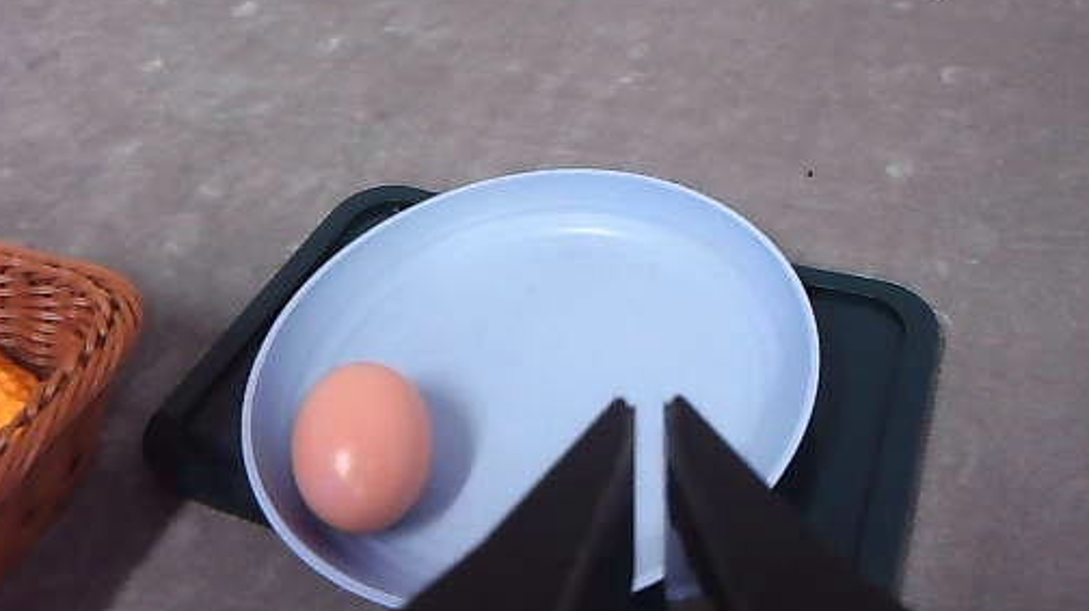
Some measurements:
To grasp the pinkish-brown egg at (359, 437), the gripper must open about 42 mm.
